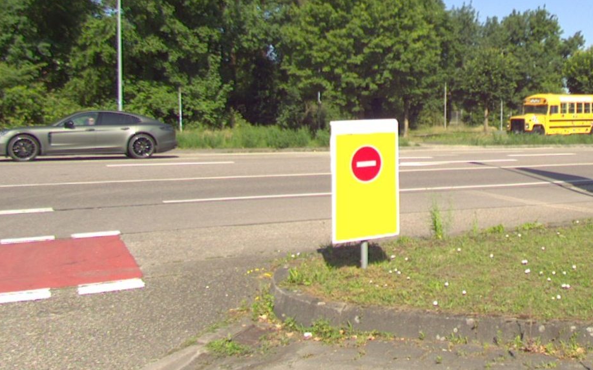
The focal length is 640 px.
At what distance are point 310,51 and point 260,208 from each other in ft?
75.1

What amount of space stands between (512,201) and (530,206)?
522 millimetres

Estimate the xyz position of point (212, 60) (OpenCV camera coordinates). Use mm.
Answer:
(-4498, -6733, 36714)

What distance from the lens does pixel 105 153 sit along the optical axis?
1945 cm

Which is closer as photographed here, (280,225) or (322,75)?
(280,225)

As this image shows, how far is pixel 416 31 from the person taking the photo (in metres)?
31.2

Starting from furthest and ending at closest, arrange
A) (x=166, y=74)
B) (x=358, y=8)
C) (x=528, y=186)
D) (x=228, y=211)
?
(x=166, y=74) → (x=358, y=8) → (x=528, y=186) → (x=228, y=211)

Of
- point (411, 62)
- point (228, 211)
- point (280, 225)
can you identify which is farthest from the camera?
point (411, 62)

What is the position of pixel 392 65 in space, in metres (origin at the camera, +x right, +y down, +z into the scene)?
(4.53, -5.46, 29.89)

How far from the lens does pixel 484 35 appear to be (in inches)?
2718

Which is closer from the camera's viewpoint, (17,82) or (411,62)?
(17,82)

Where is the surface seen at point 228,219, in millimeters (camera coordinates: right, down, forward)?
(-847, 423, 8842)

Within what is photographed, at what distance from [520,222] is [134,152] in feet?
44.9

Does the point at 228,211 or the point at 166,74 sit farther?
the point at 166,74

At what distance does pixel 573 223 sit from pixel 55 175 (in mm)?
10259

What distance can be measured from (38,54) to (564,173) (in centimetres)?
2754

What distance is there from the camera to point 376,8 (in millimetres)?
29899

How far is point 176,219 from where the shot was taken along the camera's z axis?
29.2 feet

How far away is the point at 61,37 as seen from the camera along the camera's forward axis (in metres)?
37.0

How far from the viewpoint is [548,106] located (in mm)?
37017

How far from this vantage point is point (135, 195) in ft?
36.5

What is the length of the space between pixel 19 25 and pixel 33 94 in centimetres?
732

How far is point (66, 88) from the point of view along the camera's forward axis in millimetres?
34678
